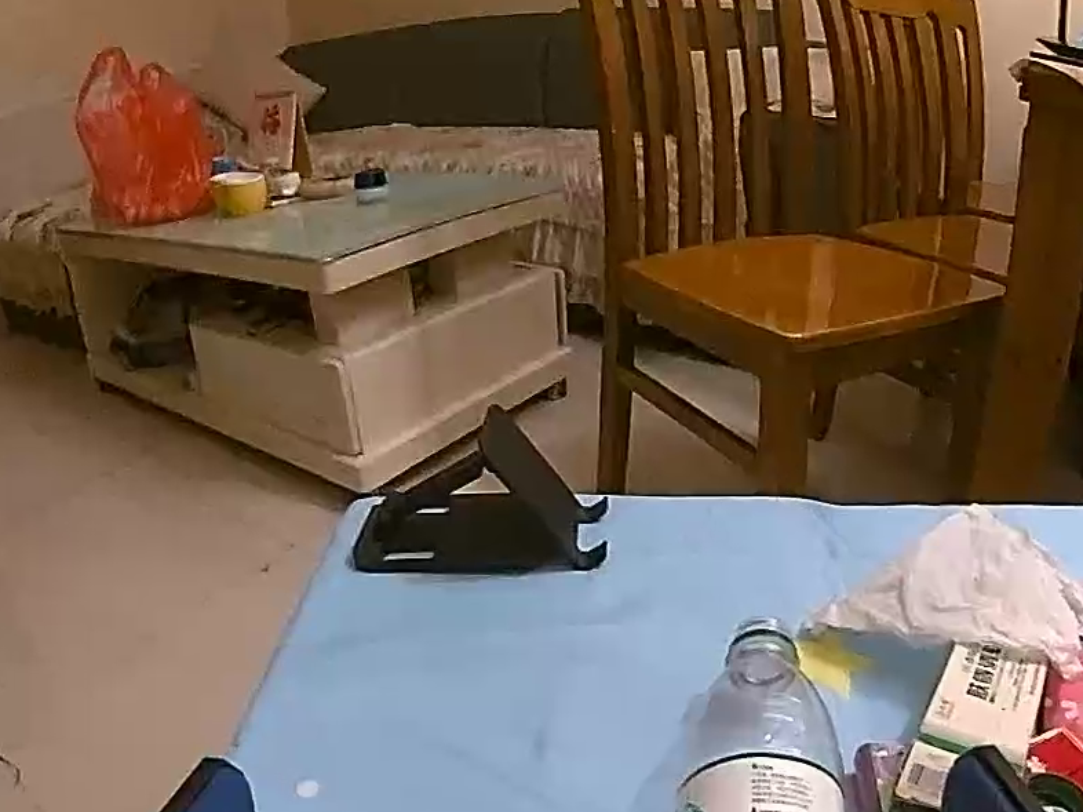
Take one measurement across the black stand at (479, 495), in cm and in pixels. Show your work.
Physical span ≈ 8.3 cm
Edges: (479, 430), (479, 574)
Span in pixels = 574 - 430 = 144 px
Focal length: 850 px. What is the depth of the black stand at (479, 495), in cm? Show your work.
Depth = focal length · physical span / span in pixels = 850 · 8.3 / 144 = 49.0 cm
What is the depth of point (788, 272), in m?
1.092
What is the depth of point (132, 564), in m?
1.300
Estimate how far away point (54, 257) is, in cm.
202.6
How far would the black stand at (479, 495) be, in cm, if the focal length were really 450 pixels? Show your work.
Depth = focal length · physical span / span in pixels = 450 · 8.3 / 144 = 25.9 cm
